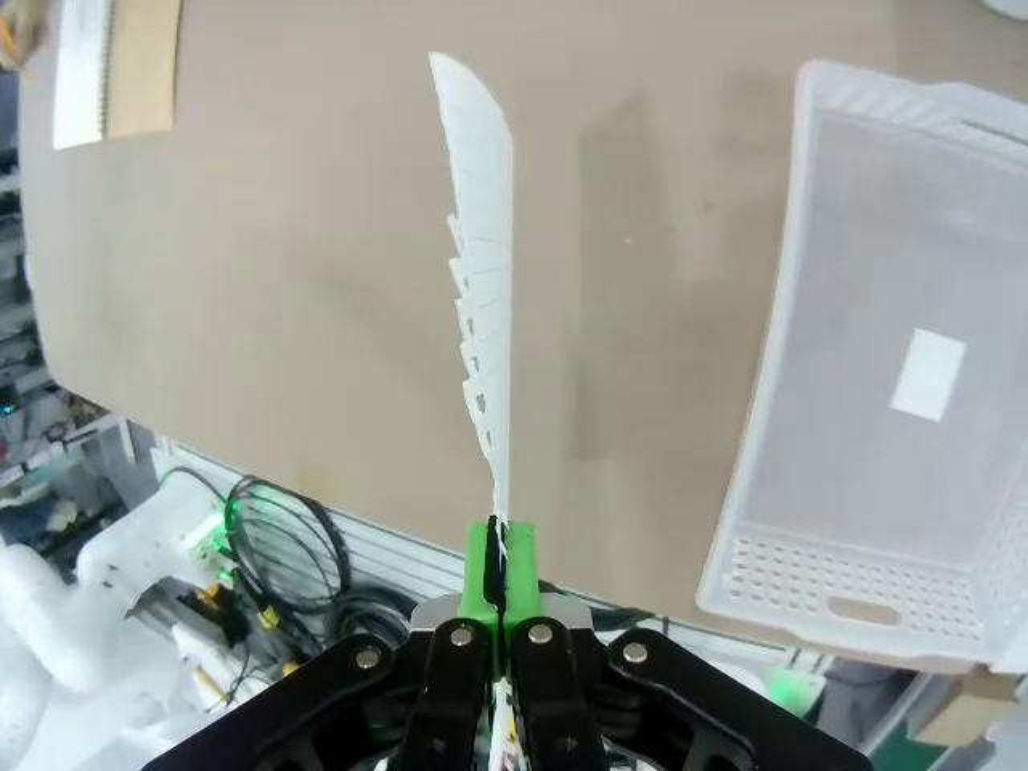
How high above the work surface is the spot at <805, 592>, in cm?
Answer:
5.0
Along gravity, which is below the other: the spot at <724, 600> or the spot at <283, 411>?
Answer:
spot at <283, 411>
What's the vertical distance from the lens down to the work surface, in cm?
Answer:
33.2
